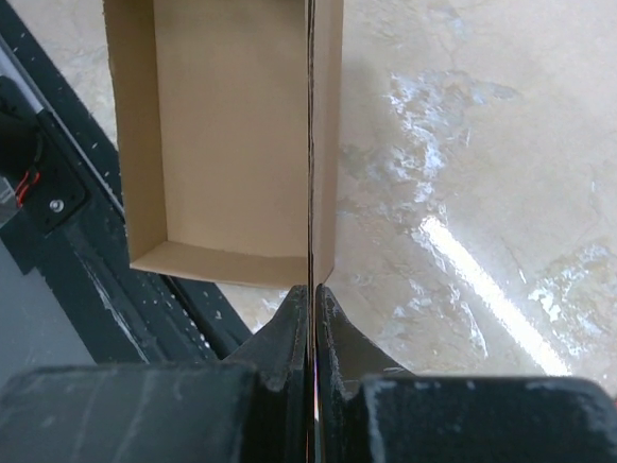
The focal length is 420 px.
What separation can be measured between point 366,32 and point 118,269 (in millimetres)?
354

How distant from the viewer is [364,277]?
39.1 centimetres

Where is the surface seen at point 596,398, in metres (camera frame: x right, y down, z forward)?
(0.022, 0.013, 0.031)

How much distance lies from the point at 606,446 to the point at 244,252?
384 millimetres

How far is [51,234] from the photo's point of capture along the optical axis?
46.4cm

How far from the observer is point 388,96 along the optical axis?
406 mm

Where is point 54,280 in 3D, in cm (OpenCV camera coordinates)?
(-27.6, 5.4, 45.5)

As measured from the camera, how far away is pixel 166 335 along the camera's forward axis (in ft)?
1.384

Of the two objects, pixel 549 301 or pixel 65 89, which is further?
pixel 65 89

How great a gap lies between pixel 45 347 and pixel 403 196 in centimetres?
41.3

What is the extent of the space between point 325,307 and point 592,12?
0.425 meters

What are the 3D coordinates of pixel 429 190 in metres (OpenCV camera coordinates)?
(0.113, -0.038, 0.387)

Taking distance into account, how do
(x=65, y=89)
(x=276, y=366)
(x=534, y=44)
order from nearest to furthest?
(x=276, y=366) < (x=534, y=44) < (x=65, y=89)

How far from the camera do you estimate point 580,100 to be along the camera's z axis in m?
0.367

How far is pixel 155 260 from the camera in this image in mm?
387

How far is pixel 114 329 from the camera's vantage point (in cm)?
43.2

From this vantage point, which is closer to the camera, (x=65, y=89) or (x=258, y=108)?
(x=258, y=108)

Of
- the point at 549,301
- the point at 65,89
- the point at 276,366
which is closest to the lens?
the point at 276,366

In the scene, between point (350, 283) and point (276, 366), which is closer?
point (276, 366)

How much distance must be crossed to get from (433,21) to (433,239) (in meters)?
0.213

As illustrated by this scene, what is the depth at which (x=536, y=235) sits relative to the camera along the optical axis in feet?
1.186

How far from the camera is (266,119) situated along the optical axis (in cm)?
37.1

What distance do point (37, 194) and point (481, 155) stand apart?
0.471 meters
